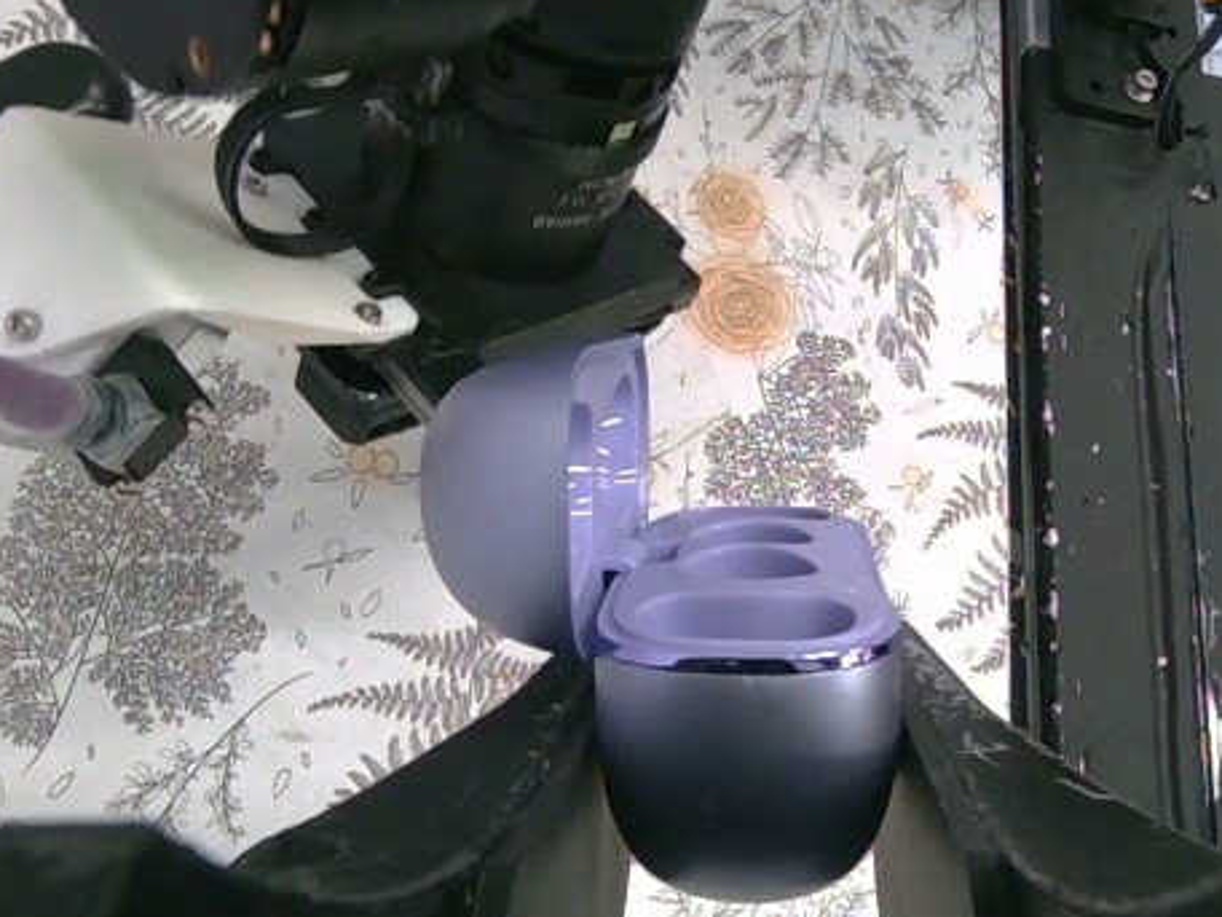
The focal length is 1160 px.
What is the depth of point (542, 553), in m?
0.095
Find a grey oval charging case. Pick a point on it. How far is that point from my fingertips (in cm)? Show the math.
Where the fingertips would meet: pixel (752, 643), depth ≈ 14.9 cm
Grey oval charging case: pixel (727, 612), depth ≈ 9.7 cm
Ahead = object depth - fingertip depth = 9.7 - 14.9 = -5.2 cm
Right of the fingertips ≈ -0.1 cm
Down from the fingertips ≈ -0.9 cm
Straight-line distance = √(ahead² + right² + down²) = √((-5.2)² + (-0.1)² + (-0.9)²) = 5.3 cm
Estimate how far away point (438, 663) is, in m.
0.365
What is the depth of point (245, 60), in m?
0.150
